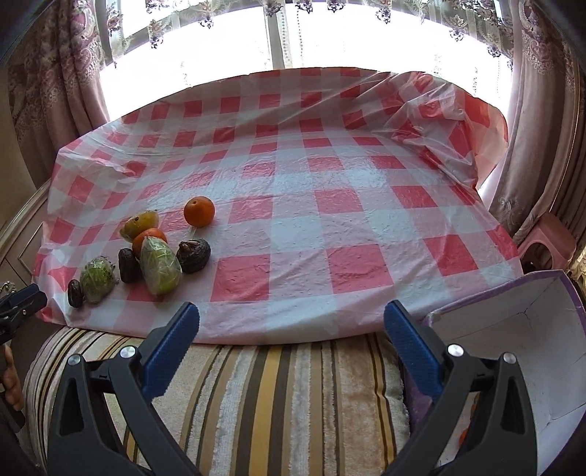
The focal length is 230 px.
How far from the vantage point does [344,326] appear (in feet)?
0.554

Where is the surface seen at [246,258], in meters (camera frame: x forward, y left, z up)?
(0.231, 0.047, -0.018)

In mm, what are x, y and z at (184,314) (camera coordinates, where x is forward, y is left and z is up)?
(93, 50, -34)

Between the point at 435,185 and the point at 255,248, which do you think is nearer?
the point at 255,248

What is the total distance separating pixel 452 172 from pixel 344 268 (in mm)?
270

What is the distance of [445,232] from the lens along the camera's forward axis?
227 millimetres

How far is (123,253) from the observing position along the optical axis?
0.207m

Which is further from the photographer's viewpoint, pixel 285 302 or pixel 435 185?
pixel 435 185

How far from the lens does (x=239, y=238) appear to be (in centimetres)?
25.3

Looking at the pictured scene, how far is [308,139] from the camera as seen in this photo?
46.4 centimetres

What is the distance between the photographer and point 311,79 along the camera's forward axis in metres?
0.508

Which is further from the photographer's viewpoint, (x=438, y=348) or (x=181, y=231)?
(x=181, y=231)

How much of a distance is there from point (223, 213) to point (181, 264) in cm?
10.5

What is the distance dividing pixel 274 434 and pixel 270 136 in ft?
1.825

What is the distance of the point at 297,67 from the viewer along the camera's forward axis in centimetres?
55.5

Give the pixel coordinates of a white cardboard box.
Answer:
(513, 347)

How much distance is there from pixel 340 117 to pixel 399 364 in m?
0.552

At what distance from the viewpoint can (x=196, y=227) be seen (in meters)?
0.278
